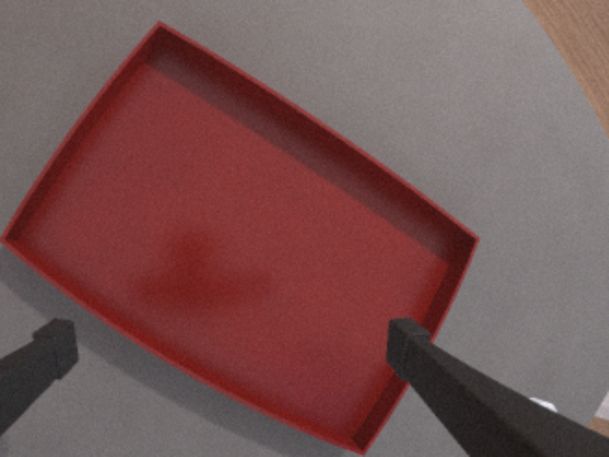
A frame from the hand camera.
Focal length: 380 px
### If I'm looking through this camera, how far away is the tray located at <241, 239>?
239 mm

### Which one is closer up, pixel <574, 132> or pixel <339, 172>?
pixel <339, 172>

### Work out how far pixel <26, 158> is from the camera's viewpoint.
202 mm

